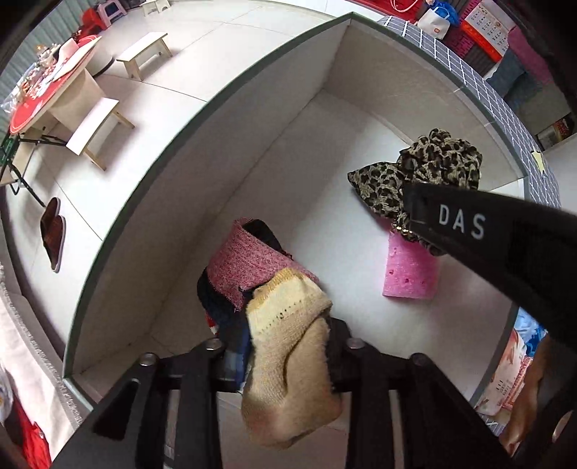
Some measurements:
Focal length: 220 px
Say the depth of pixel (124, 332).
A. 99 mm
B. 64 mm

A

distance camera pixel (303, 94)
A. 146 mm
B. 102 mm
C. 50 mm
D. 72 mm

A

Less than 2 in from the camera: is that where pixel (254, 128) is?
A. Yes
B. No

B

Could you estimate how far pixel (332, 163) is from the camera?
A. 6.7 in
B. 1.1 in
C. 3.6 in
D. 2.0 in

A

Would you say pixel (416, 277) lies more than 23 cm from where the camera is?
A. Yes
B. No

B

